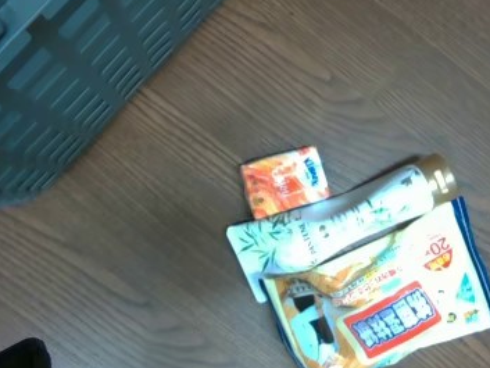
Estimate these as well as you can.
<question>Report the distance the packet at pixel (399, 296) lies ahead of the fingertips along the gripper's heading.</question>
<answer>around 26.8 cm</answer>
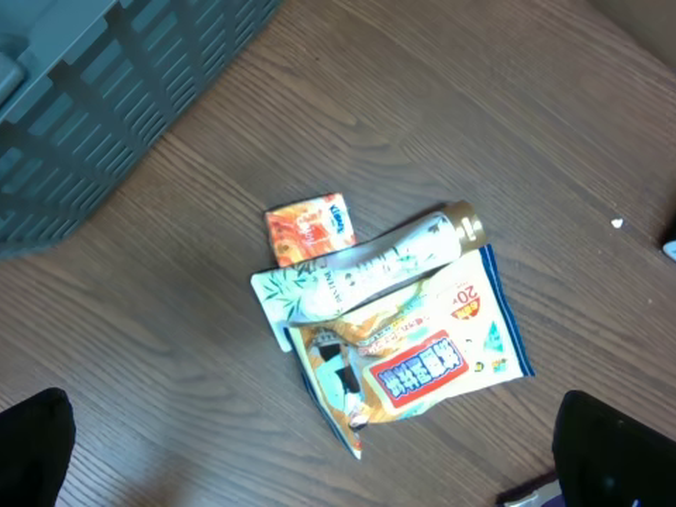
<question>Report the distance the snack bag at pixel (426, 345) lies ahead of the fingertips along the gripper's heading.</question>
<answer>around 26.8 cm</answer>
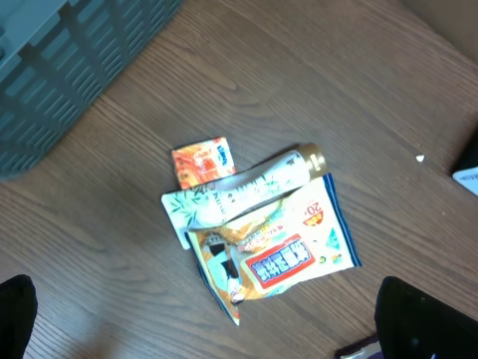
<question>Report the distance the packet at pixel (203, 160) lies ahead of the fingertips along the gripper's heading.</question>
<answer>around 31.5 cm</answer>
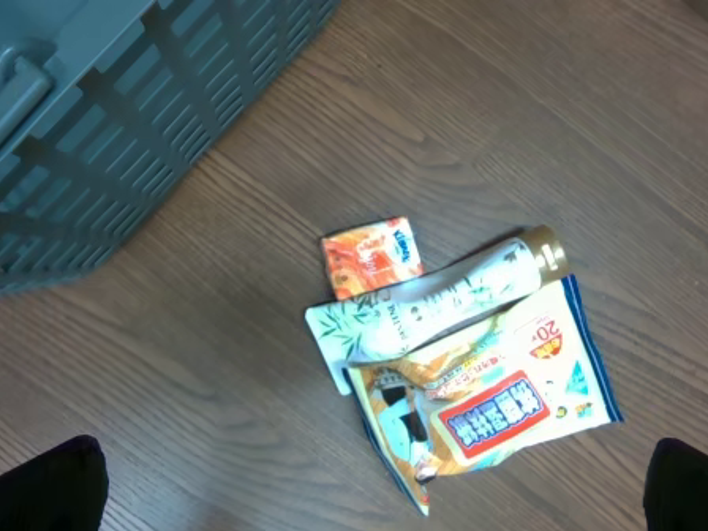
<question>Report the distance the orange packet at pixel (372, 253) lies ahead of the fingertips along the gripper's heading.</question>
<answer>around 31.5 cm</answer>
